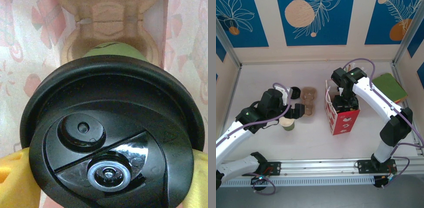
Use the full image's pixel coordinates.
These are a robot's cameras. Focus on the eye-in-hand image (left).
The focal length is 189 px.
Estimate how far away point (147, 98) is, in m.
0.07
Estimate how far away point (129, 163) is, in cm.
7.7
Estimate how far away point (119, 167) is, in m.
0.07
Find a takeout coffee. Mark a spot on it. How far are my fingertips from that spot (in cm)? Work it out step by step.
Where the fingertips would meet: pixel (111, 160), depth ≈ 9.4 cm
Takeout coffee: pixel (111, 122), depth ≈ 7.2 cm
Ahead = object depth - fingertip depth = 7.2 - 9.4 = -2.2 cm
Right of the fingertips ≈ -0.1 cm
Down from the fingertips ≈ -2.2 cm
Total distance = √(ahead² + right² + down²) = √((-2.2)² + (-0.1)² + (-2.2)²) = 3.1 cm
